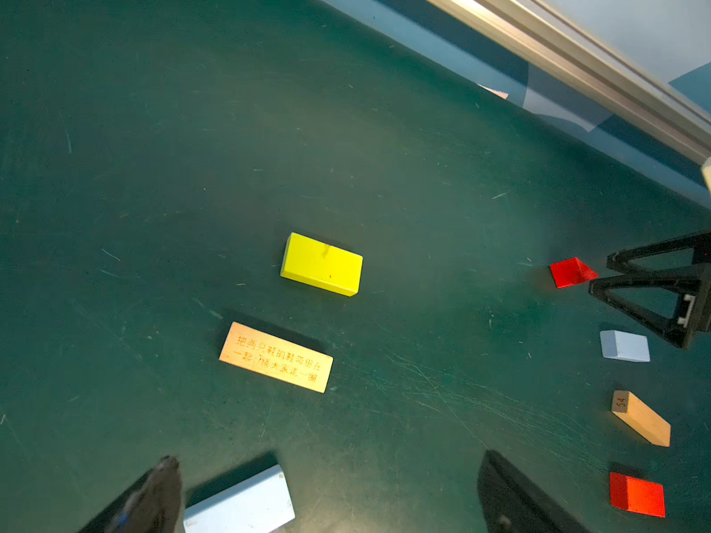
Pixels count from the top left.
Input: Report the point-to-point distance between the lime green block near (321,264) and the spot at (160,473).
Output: The lime green block near (321,264) and the spot at (160,473) are 16 centimeters apart.
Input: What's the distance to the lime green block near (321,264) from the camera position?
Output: Judging by eye, the lime green block near (321,264) is 22 centimeters from the camera.
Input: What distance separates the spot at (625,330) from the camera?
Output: Relative to the camera, the spot at (625,330) sits at a depth of 38 centimeters.
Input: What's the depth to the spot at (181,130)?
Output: The range from the camera to the spot at (181,130) is 22 centimeters.
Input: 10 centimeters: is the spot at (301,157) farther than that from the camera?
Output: Yes
